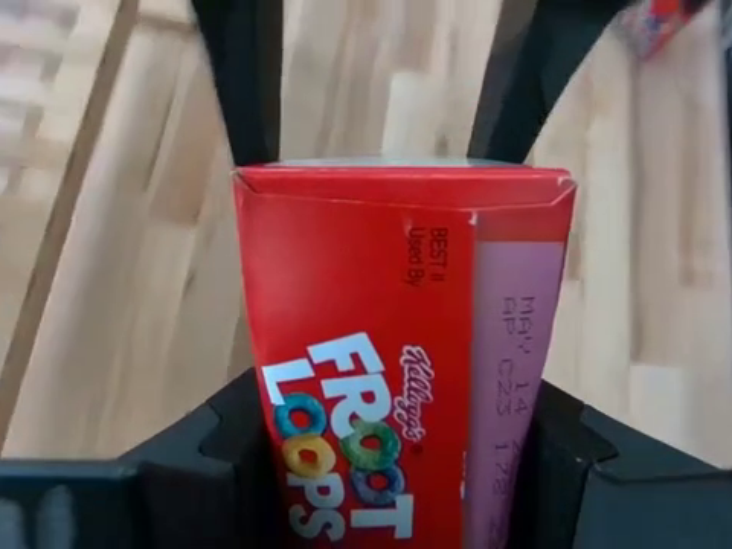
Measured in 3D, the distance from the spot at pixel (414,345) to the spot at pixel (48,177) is 20.0 cm.
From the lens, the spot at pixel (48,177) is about 19.9 cm away.
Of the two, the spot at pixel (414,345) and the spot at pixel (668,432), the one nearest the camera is the spot at pixel (414,345).
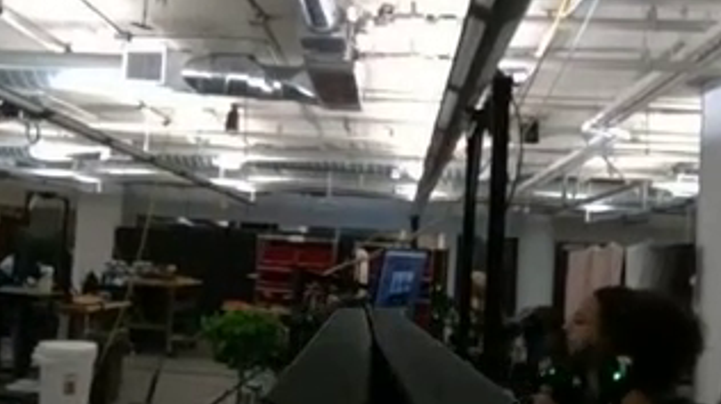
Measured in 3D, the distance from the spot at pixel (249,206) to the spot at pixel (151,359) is 139.6 cm.
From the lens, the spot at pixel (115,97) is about 547.6 cm away.
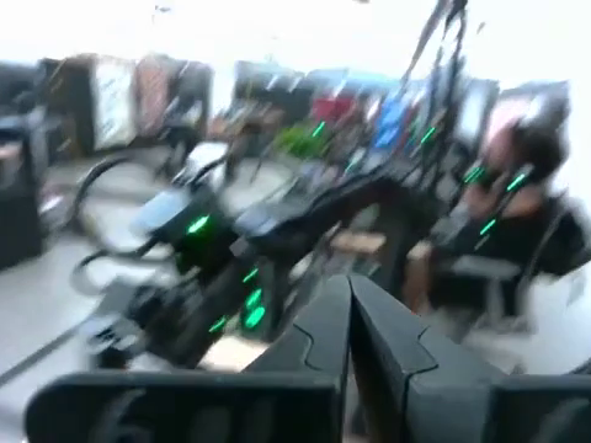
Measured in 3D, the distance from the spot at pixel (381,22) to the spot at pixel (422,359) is 492.4 cm.
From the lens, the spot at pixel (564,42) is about 382.4 cm away.
